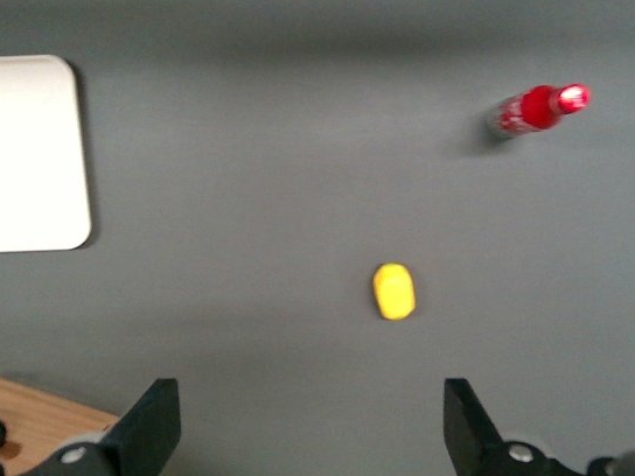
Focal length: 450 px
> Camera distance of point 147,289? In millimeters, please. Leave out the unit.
659
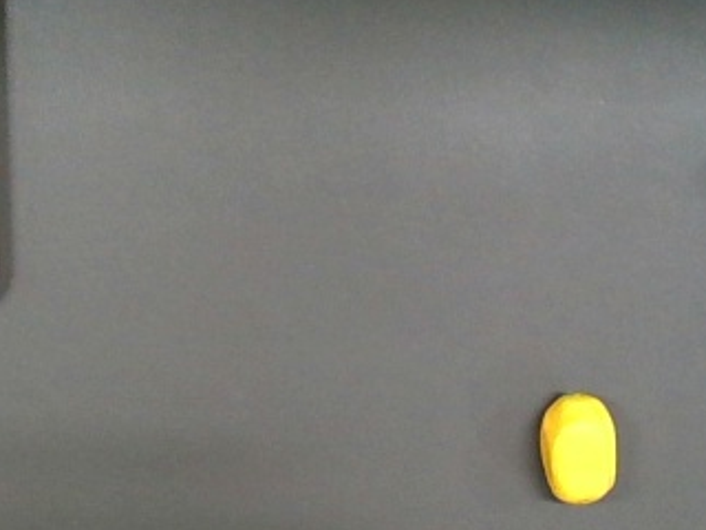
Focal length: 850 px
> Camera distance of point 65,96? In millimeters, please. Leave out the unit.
611
